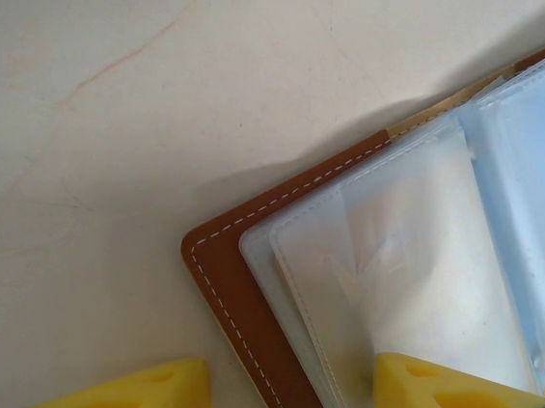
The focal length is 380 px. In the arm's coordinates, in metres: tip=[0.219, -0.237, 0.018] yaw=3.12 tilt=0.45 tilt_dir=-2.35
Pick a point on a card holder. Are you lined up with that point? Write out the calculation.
Card holder: pixel (254, 329)
Spot straight below the gripper: (288, 372)
Gap right in the picture ≈ -0.009 m
Gap up in the picture ≈ 0.013 m
Picture right, in the arm's axes = (cos(yaw), sin(yaw)) = (cos(3.12), sin(3.12)) = (-1.000, 0.022)
Picture up, in the arm's axes = (-sin(yaw), cos(yaw)) = (-0.022, -1.000)
Move = gap right × picture right + gap up × picture up = -0.009 × (-1.000, 0.022) + 0.013 × (-0.022, -1.000) = (0.009, -0.013) m
Goal = tip + move = (0.219, -0.237) + (0.009, -0.013) = (0.228, -0.250) m
Distance to move = √(0.009² + (-0.013)²) = 0.016 m
Lined up (within 0.02 m)? 0.016 < 0.02, so yes
